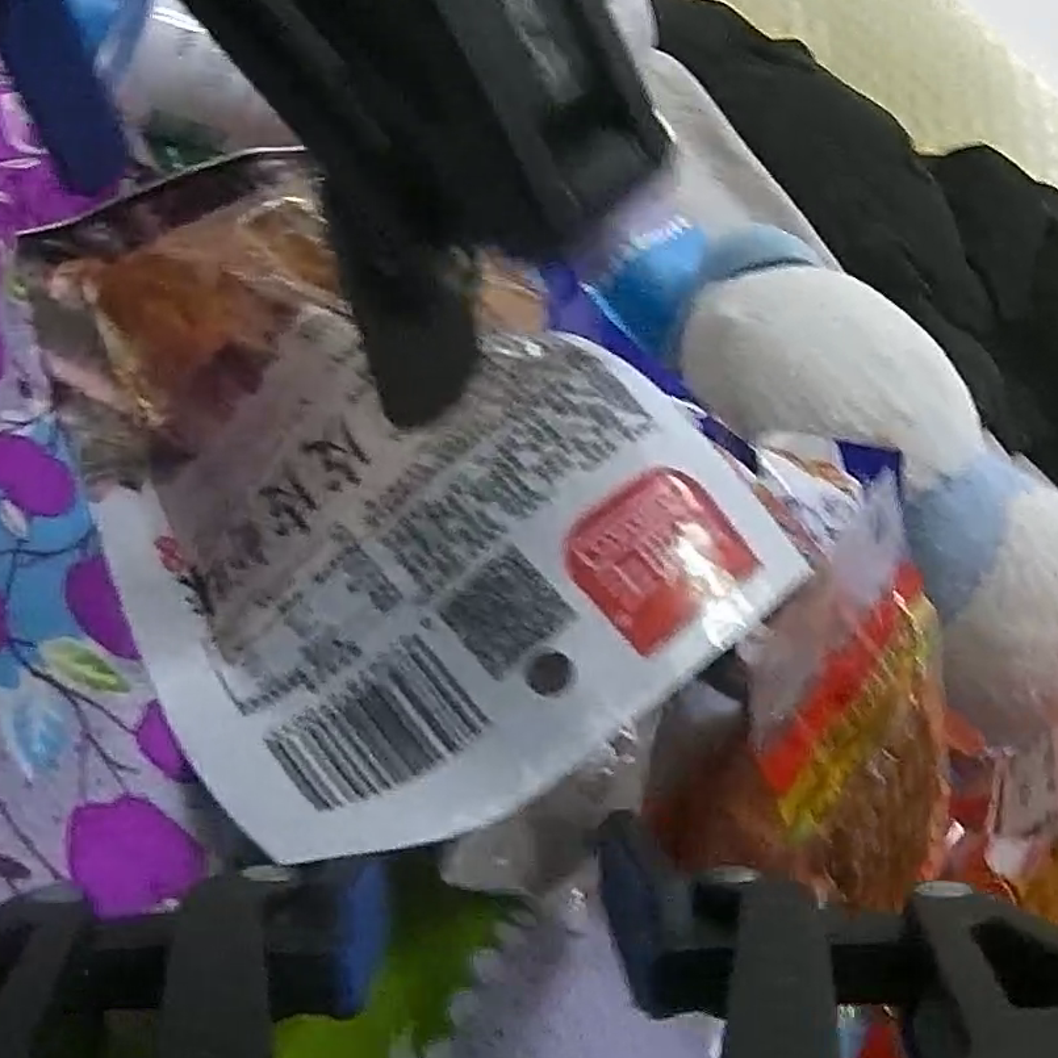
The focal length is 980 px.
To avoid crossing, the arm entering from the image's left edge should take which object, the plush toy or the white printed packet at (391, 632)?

the white printed packet

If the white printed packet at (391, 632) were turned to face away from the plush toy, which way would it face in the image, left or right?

left

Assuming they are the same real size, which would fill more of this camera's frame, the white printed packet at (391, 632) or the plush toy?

the white printed packet

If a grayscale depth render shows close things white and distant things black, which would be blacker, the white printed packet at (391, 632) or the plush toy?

the plush toy

